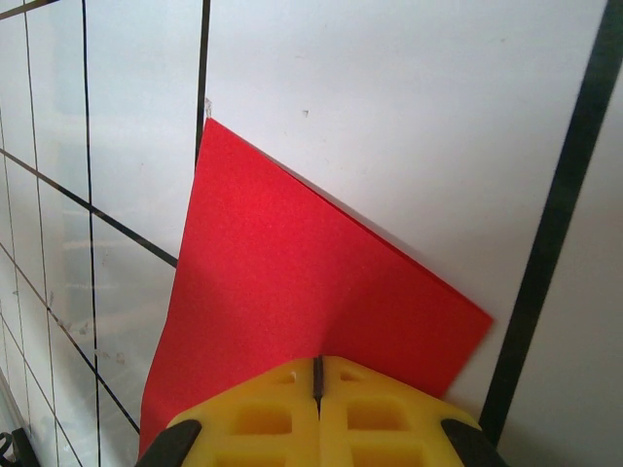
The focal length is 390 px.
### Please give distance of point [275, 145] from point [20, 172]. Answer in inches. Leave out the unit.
11.3

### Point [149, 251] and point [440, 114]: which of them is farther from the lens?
point [149, 251]

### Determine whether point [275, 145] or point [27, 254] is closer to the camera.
point [275, 145]

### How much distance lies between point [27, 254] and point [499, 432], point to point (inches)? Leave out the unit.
14.1

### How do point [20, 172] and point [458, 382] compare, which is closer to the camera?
point [458, 382]

